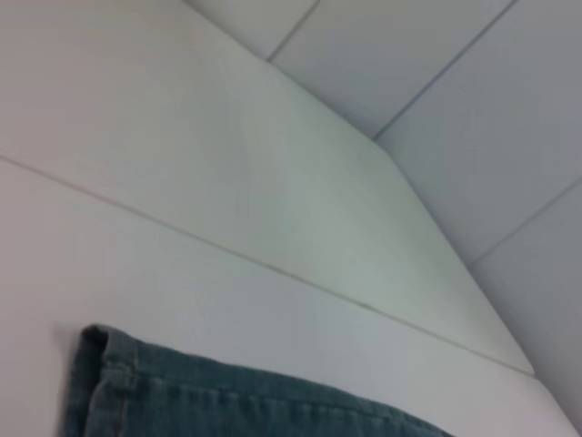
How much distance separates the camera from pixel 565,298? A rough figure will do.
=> About 92 centimeters
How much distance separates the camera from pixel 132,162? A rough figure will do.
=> About 43 centimeters
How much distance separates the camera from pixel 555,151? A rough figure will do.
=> About 99 centimeters
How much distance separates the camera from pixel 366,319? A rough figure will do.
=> About 55 centimeters
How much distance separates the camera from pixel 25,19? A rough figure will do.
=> About 46 centimeters
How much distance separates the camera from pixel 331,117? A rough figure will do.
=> About 107 centimeters
